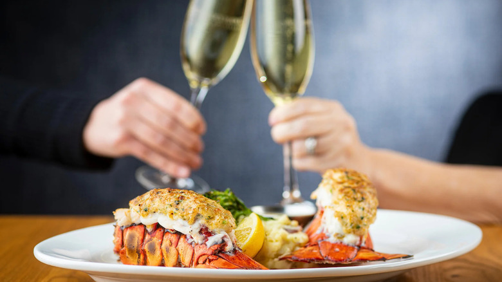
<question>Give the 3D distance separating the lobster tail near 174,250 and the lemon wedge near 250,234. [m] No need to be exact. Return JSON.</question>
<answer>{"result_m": 0.07}</answer>
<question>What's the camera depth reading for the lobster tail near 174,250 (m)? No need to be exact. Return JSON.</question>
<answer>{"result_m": 0.57}</answer>
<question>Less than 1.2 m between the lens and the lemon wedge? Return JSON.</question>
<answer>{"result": true}</answer>
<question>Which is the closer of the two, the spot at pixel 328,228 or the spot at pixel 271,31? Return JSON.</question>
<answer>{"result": "spot at pixel 328,228"}</answer>
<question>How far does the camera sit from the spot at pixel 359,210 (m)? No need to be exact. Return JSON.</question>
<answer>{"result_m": 0.65}</answer>
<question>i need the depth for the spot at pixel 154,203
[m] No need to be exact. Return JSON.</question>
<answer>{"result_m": 0.57}</answer>
